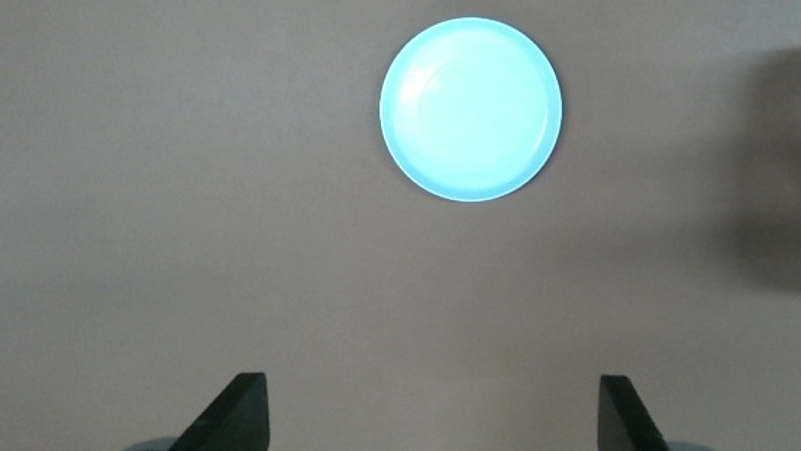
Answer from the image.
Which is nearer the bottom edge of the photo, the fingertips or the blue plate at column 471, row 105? The fingertips.
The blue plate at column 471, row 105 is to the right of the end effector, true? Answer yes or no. Yes.
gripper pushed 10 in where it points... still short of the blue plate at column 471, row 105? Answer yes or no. Yes.
